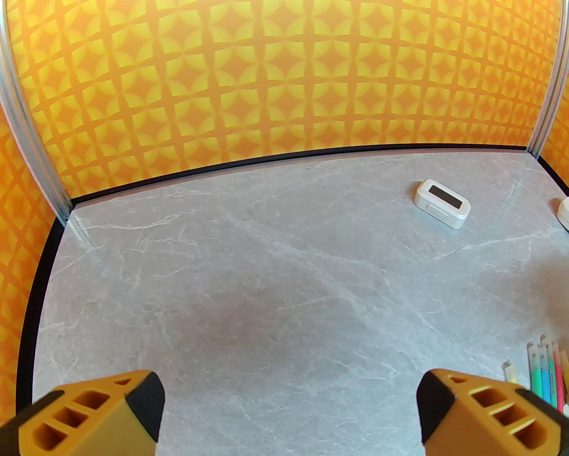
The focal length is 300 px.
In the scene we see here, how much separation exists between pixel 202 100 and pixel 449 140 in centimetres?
51.5

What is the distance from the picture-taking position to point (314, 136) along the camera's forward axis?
0.518 m

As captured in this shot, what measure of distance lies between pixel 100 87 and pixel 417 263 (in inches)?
21.34

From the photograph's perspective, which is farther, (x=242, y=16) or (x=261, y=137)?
(x=261, y=137)

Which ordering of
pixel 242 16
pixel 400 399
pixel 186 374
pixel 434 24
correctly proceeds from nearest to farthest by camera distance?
1. pixel 400 399
2. pixel 186 374
3. pixel 242 16
4. pixel 434 24

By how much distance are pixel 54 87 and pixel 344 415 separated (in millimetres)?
615

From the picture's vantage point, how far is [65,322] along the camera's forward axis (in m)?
0.313

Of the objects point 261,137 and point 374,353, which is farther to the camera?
point 261,137

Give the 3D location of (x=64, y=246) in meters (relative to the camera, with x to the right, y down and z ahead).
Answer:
(-0.377, 0.011, 0.404)

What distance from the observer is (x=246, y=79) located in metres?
0.413

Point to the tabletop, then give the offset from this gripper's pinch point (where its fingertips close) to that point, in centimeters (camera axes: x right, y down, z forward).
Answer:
[266,267], offset (-1.5, -1.1, 27.7)

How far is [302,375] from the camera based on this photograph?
0.280 m

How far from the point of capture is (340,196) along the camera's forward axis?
17.56 inches

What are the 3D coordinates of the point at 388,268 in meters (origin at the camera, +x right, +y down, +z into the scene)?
(0.132, 0.036, 0.359)

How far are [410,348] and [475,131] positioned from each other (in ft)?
1.801

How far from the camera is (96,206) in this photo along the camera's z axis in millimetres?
464

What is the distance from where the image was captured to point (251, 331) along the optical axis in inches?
12.39

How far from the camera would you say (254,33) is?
358 millimetres
